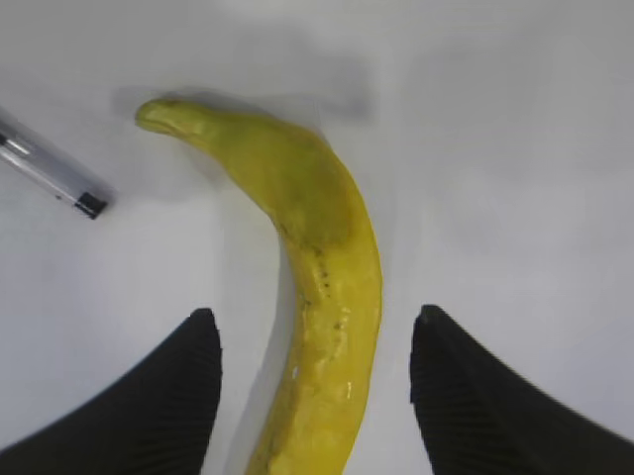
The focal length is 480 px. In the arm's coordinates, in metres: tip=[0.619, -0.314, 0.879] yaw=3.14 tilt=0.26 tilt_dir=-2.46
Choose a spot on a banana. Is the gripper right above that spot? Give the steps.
Banana: at (327, 268)
Spot straight below the gripper: (279, 247)
Error right in the picture ≈ 0.014 m
Error up in the picture ≈ -0.004 m
Picture right, in the arm's axes = (cos(yaw), sin(yaw)) = (cos(3.14), sin(3.14)) = (-1.000, 0.002)
Picture up, in the arm's axes = (-sin(yaw), cos(yaw)) = (-0.002, -1.000)
Move = error right × picture right + error up × picture up = 0.014 × (-1.000, 0.002) + (-0.004) × (-0.002, -1.000) = (-0.014, 0.004) m
Target = tip + move = (0.619, -0.314) + (-0.014, 0.004) = (0.605, -0.310) m
Length of the move = √((-0.014)² + 0.004²) = 0.015 m
Lined up (within 0.02 m)? 0.015 < 0.02, so yes
